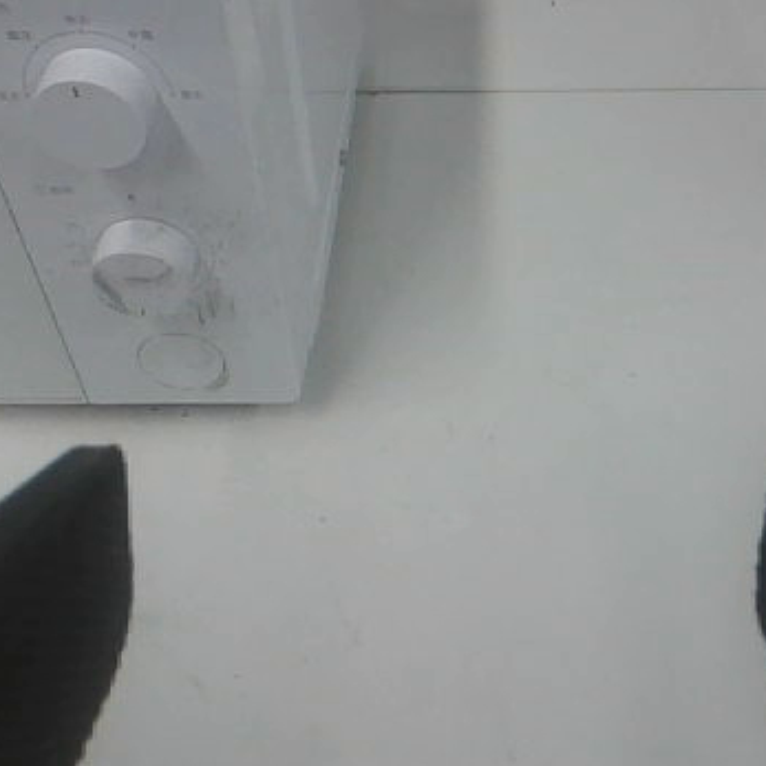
Query: In a y-up frame laid over the photo, is the y component of the offset vector from the knob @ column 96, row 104 toward the round button @ column 184, row 363 negative or positive?
(A) negative (B) positive
Result: A
Query: Seen through the front of a slide of this image, which side holds the knob, left or right?
(A) left (B) right
Result: A
Query: Suppose a robot must pull the round button @ column 184, row 363, not push it, so it ends up further off-centre in the image. Which side of the round button @ column 184, row 363 should the gripper hold, left or right?
(A) left (B) right
Result: A
Query: If a horizontal line swept down the image from its top edge, which would it touch first, the round button @ column 184, row 363 or the knob?
(A) the round button (B) the knob
Result: B
Query: A crop window starts centred on the image; to bring it closer to the knob, should it slide right or left?
(A) right (B) left
Result: B
